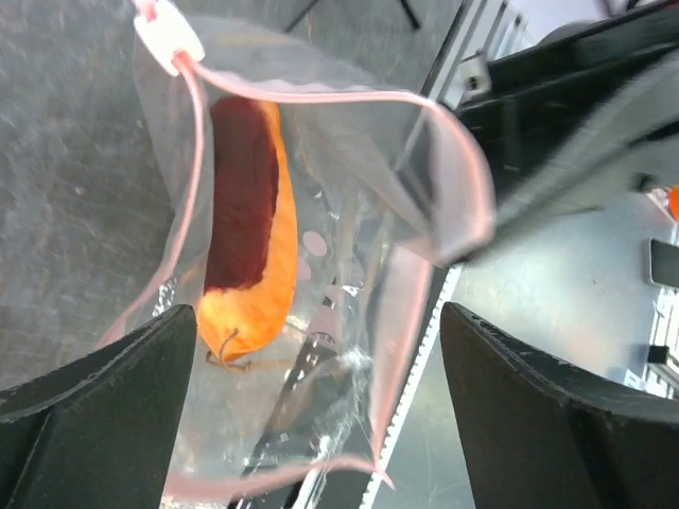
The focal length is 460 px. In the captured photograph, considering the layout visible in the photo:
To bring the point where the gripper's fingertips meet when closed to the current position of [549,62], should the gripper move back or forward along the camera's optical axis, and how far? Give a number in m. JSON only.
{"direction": "forward", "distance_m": 0.041}

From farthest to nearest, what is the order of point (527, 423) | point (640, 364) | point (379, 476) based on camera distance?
point (640, 364) > point (379, 476) > point (527, 423)

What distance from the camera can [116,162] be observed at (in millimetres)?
356

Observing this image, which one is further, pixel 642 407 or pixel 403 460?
pixel 403 460

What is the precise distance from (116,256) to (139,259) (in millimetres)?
17

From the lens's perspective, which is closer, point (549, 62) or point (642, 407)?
point (642, 407)

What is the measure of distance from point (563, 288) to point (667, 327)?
0.257 metres

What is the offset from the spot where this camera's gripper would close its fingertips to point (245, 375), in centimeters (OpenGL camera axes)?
(-7.3, -8.5, -24.0)

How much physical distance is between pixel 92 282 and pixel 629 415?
0.355 m

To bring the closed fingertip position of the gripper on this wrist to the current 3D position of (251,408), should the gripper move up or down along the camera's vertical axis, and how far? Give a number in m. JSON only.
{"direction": "down", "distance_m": 0.113}

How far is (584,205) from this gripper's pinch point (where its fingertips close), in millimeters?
99

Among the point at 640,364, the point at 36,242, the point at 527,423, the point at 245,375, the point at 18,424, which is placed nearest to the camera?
the point at 18,424

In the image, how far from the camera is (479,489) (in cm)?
11.4

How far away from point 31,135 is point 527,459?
37.9cm

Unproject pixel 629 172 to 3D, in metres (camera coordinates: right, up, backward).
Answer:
(0.102, 0.029, -0.164)

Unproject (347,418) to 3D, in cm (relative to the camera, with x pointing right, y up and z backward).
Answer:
(0.7, -15.4, -43.2)

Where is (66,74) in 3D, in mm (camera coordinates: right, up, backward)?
(-212, 139, -345)

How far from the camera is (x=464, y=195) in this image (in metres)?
0.146

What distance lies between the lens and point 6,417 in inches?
2.40

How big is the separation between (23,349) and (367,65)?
1.352 feet

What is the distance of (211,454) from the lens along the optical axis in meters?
0.368

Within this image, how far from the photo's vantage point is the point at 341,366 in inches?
17.15

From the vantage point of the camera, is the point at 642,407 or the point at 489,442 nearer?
the point at 642,407

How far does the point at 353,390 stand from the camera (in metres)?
0.439

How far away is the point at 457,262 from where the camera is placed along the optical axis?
150 mm

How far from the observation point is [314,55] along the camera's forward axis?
462 mm

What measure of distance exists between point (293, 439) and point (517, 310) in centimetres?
31.7
